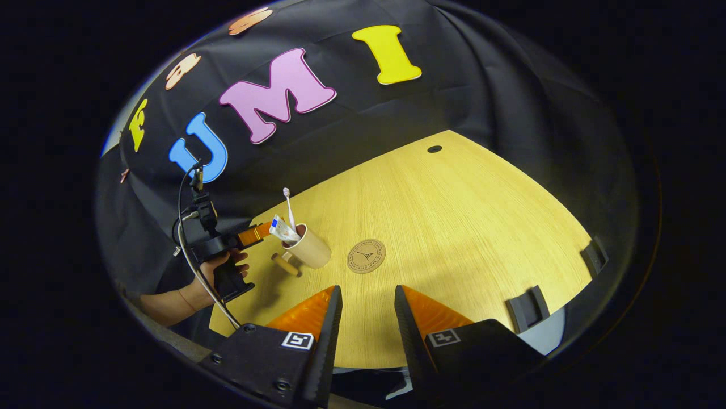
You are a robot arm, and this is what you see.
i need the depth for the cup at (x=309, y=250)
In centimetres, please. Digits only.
36

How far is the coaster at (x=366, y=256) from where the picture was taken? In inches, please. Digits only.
14

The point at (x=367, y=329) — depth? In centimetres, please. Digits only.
24

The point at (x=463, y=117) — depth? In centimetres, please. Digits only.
59

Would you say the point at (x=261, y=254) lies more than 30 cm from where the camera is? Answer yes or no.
yes

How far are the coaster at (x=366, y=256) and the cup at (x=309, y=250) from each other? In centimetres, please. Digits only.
12

